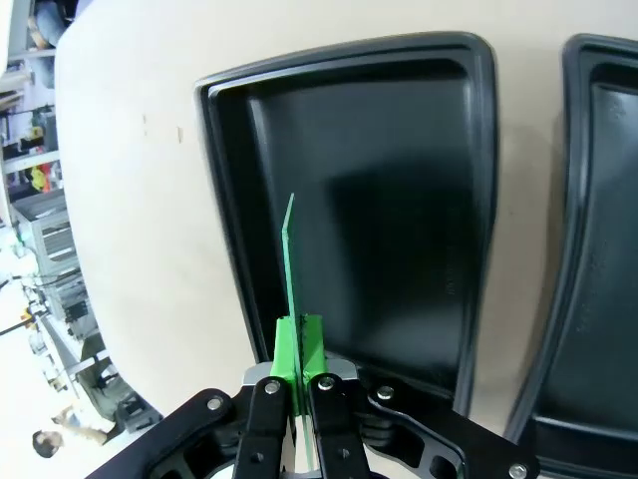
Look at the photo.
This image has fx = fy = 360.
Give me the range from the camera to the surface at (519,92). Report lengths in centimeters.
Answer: 12 cm
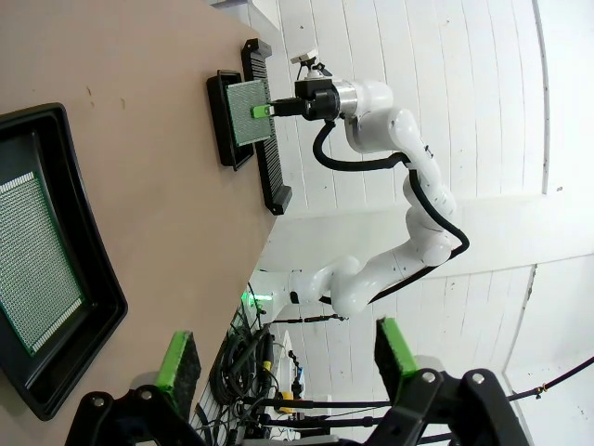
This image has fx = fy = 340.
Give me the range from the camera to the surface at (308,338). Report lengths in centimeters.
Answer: 252 cm
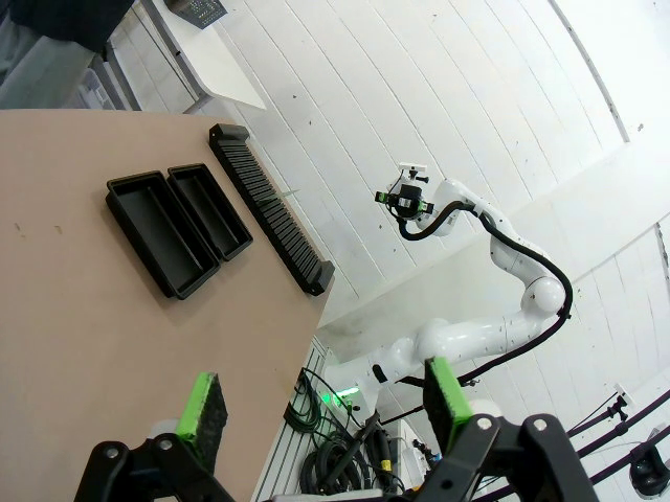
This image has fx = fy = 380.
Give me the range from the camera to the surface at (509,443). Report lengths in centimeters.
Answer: 9 cm
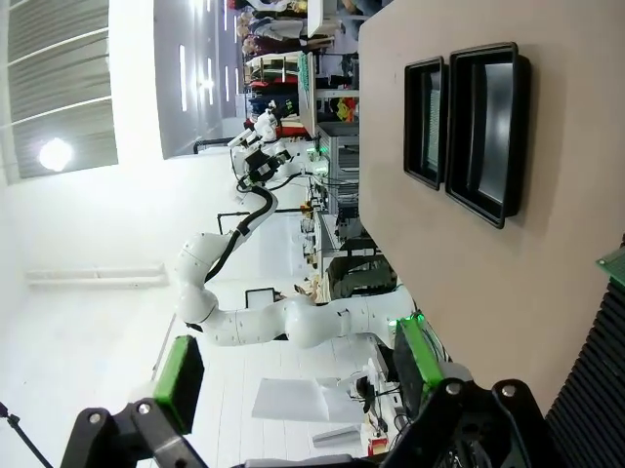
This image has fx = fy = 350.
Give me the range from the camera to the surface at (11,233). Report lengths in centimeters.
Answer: 375 cm
